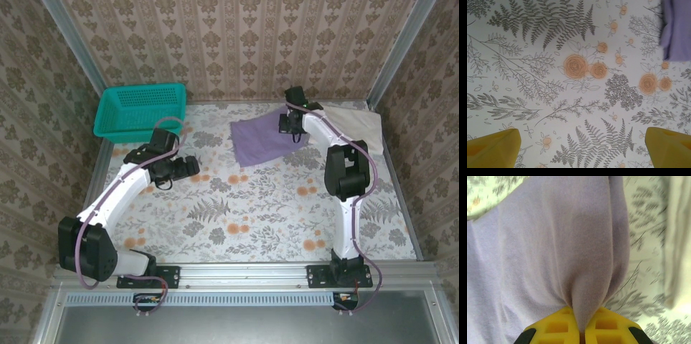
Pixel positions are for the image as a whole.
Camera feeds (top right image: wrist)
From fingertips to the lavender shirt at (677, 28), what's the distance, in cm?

27.6 centimeters

